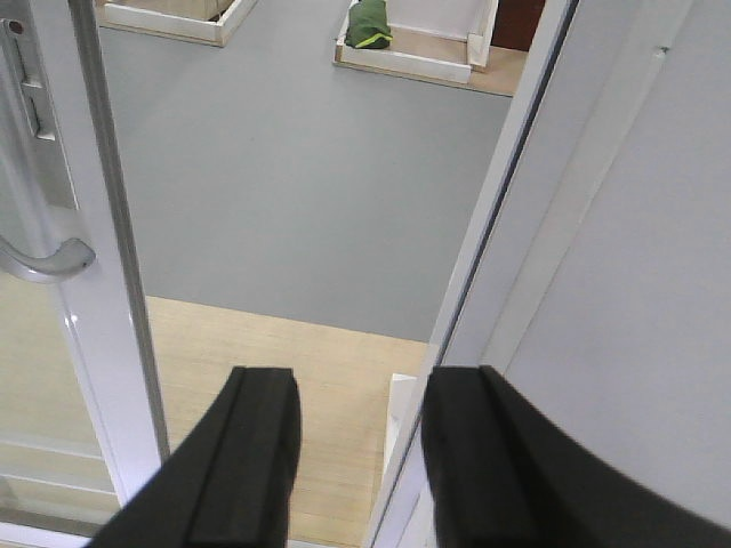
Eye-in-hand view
Could you check if the surface at (x=466, y=392) is closer to the camera than 0.05 meters? Yes or no? -> no
Could you check if the stile at (x=104, y=287) is closer to the camera than 1 meter? Yes or no? -> yes
Could you check if the surface at (x=348, y=127) is closer to the camera than 4.9 meters? Yes or no? -> yes
Could you check if the surface at (x=211, y=523) is closer to the camera than 0.1 meters? Yes or no? -> yes
